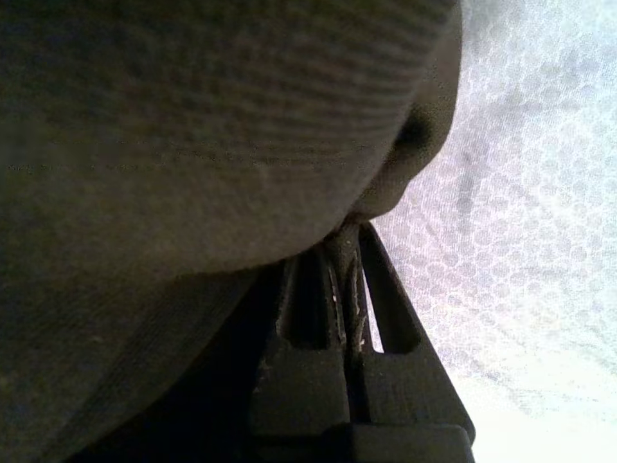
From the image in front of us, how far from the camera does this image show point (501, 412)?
0.194 meters

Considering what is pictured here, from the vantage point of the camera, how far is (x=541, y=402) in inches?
7.49

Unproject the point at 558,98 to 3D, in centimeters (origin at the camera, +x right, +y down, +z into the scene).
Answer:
(9.1, -4.9, 15.2)

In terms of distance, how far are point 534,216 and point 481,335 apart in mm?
56

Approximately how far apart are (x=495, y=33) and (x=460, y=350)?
0.130 m

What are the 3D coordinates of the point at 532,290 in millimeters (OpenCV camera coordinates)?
(94, 25, 175)

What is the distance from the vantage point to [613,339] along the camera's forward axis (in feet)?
0.586

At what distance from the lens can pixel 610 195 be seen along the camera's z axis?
0.161 m

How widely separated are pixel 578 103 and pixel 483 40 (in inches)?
1.65

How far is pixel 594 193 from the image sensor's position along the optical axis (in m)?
0.161

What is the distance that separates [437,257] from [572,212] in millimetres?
54

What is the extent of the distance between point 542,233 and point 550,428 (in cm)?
9.7

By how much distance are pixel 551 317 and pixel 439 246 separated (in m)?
0.059

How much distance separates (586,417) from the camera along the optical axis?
0.191 m

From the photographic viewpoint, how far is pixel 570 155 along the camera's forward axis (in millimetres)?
158

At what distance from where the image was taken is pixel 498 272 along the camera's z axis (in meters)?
0.173

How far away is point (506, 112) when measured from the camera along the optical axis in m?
0.155

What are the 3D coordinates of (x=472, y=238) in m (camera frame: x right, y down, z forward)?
(0.067, 0.003, 0.170)
